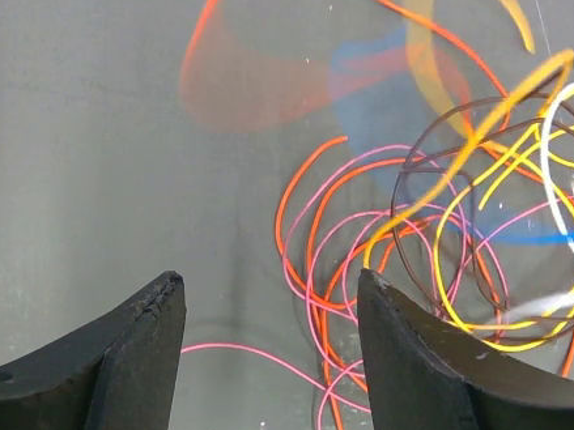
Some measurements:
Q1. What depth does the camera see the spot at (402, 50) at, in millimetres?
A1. about 234 mm

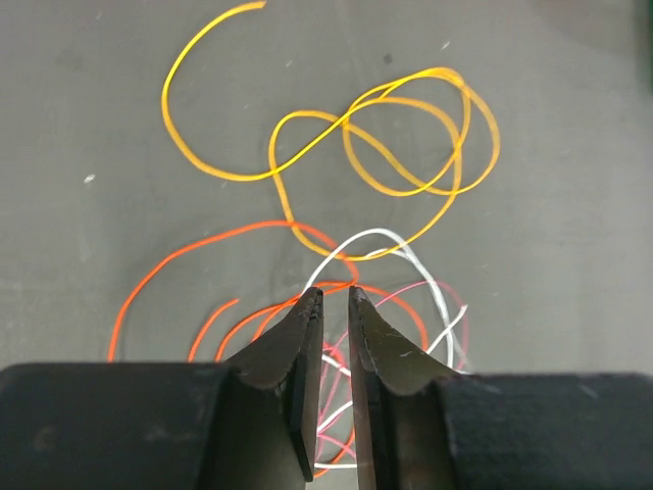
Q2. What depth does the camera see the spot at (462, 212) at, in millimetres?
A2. about 283 mm

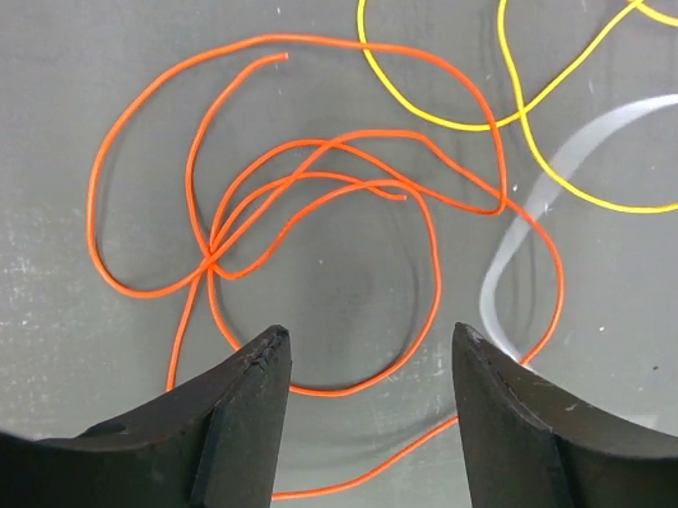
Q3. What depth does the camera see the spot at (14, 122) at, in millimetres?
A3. about 161 mm

